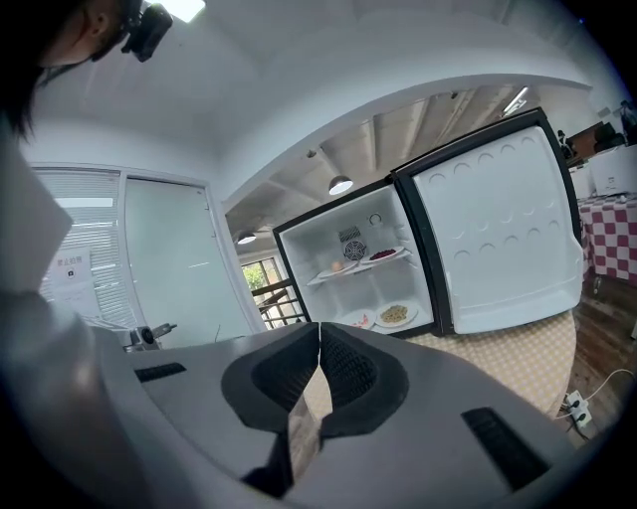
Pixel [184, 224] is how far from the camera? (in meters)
1.22
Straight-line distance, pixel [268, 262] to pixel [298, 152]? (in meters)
3.83
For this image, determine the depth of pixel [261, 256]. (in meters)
4.58
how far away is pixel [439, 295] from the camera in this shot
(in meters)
0.31
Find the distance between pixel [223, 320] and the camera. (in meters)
1.27
